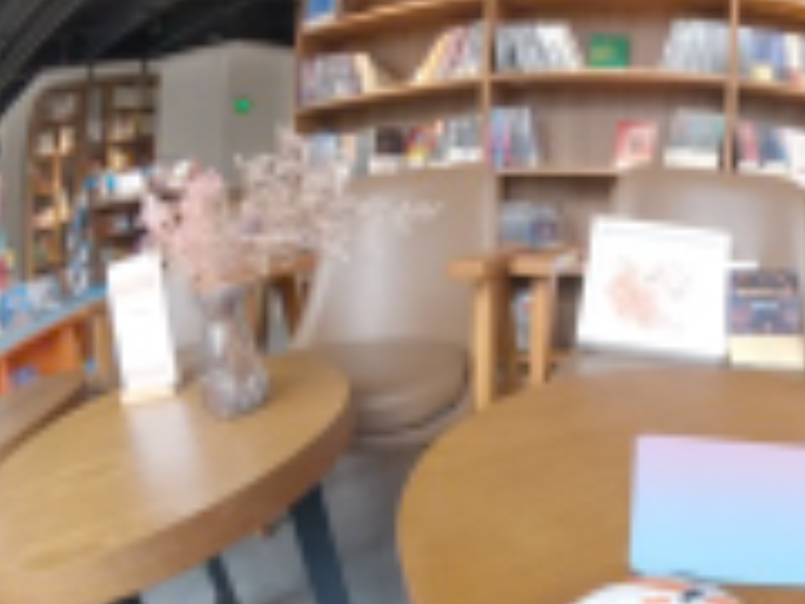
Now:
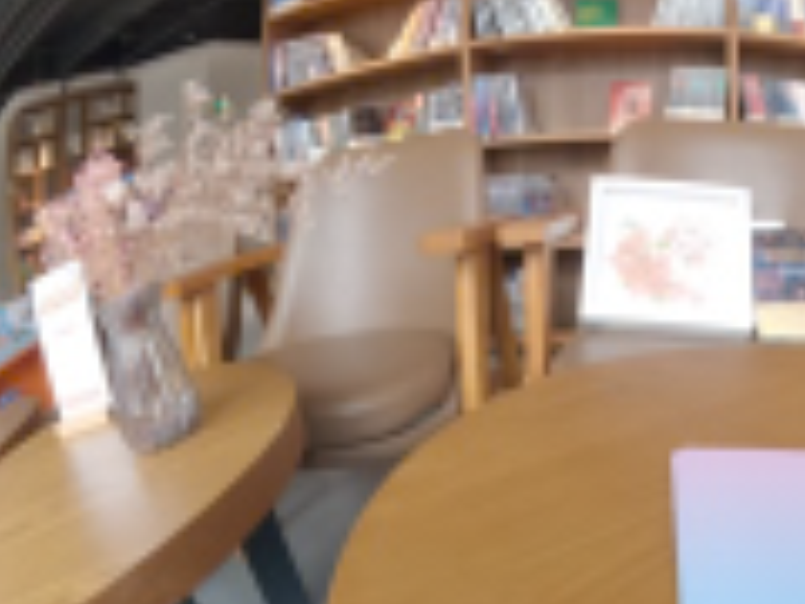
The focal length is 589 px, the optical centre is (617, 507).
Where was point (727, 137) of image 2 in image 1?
[714, 185]
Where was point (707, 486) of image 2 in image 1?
[662, 462]
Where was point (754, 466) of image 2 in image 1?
[695, 449]
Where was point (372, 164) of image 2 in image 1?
[404, 192]
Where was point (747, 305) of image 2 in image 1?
[721, 334]
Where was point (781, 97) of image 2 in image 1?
[773, 143]
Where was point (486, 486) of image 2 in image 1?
[505, 452]
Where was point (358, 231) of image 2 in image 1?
[385, 249]
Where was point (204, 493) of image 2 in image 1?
[286, 447]
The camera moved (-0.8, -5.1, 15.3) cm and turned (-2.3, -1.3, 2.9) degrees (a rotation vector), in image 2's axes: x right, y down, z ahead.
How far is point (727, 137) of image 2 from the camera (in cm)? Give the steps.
Same point in image 1: (714, 185)
Lens distortion: too large to triangulate
Estimated depth ≈ 94.2 cm
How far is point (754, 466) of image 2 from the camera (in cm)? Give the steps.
Same point in image 1: (695, 449)
Lens distortion: small
Without the rotation = (695, 449) rotated by (2.3, 1.3, -2.9) degrees = (705, 421)
Parallax in x = 705 - 754 = -49 px
Pixels from centre = 705 - 617 = 88 px
Depth = (focal length · move right - pixels from centre · move ahead) / parallax = (589 · (-0.8) - 88 · 15.3) / (-49) = (-471.2 - 1346.4) / (-49) = -1817.6 / (-49) = 37.1 cm
